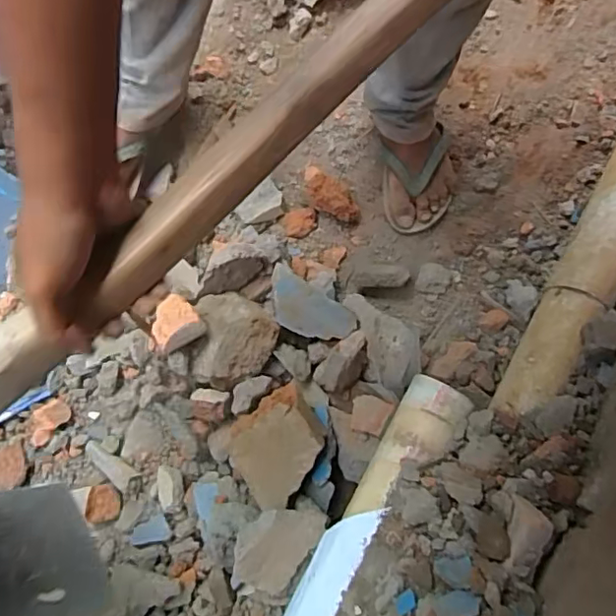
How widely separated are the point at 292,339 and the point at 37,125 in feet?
1.601

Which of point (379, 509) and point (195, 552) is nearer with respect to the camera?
point (379, 509)

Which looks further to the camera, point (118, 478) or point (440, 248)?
point (440, 248)

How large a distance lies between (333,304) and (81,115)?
520 mm

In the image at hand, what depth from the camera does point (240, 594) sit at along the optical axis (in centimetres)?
67.4

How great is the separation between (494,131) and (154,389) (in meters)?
0.659

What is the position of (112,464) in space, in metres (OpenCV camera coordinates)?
(-0.263, 0.211, 0.766)

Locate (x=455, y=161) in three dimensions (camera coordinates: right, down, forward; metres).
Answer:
(0.234, -0.233, 0.908)

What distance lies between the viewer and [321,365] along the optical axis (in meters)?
0.751

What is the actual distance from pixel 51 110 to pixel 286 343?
46.8 cm

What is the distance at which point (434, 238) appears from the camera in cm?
88.2

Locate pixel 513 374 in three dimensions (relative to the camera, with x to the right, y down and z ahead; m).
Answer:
(0.230, 0.075, 0.640)

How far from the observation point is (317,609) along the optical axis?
1.835ft

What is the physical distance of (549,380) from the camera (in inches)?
24.47

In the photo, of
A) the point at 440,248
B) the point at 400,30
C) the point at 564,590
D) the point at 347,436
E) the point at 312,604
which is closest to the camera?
the point at 400,30

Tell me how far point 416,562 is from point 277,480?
0.189 m

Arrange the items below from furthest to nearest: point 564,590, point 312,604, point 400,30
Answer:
point 312,604, point 564,590, point 400,30

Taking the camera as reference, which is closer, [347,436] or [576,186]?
[347,436]

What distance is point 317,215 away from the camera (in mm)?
888

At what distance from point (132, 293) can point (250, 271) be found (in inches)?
15.73

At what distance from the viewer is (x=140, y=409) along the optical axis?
780 millimetres

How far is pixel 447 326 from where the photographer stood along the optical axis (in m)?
0.801

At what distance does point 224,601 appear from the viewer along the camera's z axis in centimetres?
67.1
